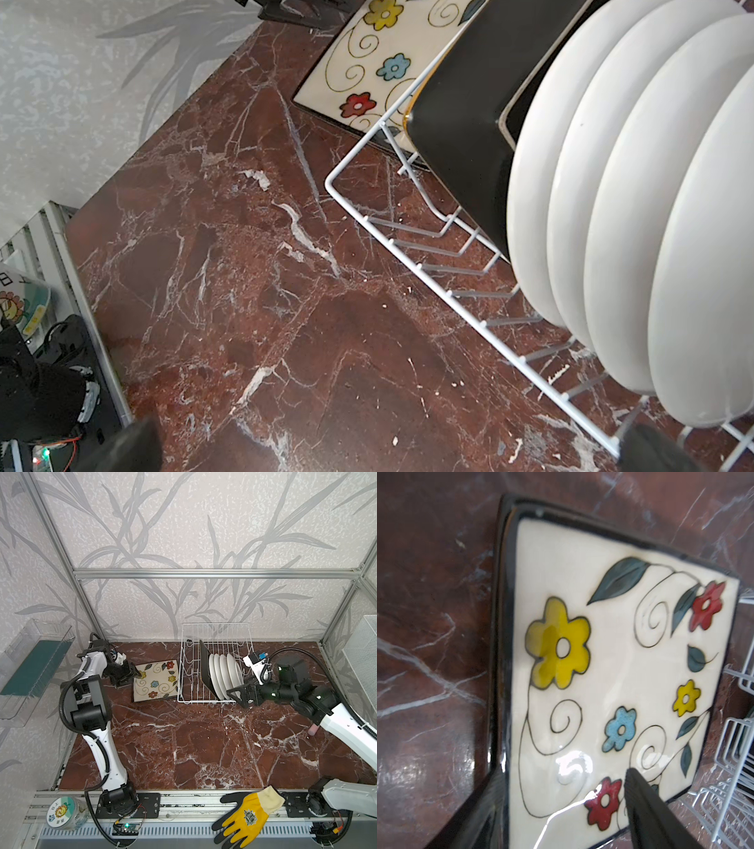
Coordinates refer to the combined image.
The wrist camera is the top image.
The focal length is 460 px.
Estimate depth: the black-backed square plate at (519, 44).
21.5 centimetres
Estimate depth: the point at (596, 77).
21.1 centimetres
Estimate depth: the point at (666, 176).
19.2 centimetres
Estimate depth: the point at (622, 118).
20.3 centimetres
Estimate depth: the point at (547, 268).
24.1 centimetres
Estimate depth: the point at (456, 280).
40.1 centimetres
